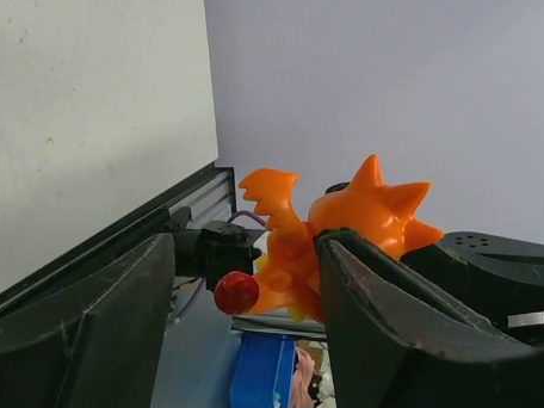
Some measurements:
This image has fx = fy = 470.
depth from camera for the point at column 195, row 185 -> About 0.748 metres from the camera.
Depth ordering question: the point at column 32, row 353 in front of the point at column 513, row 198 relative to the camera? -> Yep.
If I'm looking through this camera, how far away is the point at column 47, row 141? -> Close to 0.406 metres.
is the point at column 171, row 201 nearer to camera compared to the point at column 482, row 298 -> Nope.
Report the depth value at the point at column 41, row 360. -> It's about 0.065 metres away.
